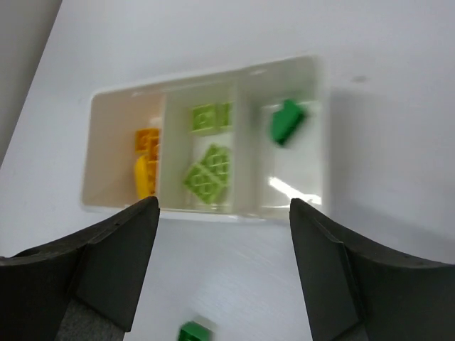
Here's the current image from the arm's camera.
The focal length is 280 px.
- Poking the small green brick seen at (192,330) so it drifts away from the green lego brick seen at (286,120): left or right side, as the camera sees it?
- right
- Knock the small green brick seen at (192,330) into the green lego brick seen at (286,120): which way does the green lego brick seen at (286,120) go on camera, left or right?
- right
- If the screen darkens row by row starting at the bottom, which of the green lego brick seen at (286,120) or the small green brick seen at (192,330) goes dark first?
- the small green brick
